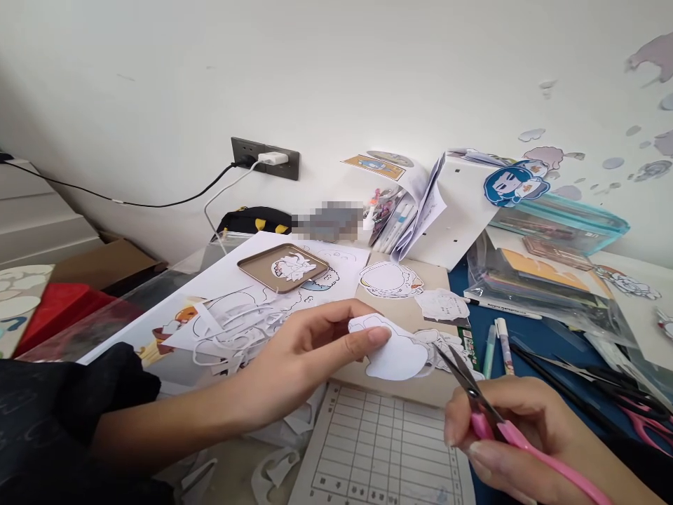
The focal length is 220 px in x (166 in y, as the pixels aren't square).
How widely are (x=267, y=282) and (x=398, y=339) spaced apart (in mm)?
225

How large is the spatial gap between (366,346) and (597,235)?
0.500m

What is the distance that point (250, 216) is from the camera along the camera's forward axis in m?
0.632

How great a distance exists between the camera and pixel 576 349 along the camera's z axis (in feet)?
0.877

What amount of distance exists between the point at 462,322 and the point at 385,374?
18.3 centimetres

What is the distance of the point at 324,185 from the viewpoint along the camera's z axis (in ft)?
1.799

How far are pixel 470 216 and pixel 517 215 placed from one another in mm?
165

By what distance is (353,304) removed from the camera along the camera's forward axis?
15.8cm

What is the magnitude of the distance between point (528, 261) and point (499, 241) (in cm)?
6.6

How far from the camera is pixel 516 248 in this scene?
0.337m

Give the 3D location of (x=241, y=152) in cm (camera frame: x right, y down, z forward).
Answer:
(-22.4, -31.9, 55.2)

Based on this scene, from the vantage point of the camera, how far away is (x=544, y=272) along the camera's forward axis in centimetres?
29.0

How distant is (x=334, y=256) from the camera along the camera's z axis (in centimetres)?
37.9

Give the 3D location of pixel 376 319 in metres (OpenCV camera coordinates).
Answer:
(0.027, 0.059, 0.147)

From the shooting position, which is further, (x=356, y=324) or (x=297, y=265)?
(x=297, y=265)

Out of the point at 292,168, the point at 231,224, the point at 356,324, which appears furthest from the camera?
the point at 231,224

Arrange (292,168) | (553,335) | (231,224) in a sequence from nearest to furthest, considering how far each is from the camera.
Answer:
(553,335)
(292,168)
(231,224)

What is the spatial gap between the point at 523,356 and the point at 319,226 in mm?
377

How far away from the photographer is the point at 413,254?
0.380 m

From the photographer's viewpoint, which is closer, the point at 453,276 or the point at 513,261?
the point at 513,261

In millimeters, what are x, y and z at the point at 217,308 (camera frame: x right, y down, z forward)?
(-136, 85, 274)

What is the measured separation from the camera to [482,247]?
0.358m

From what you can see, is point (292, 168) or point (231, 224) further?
point (231, 224)
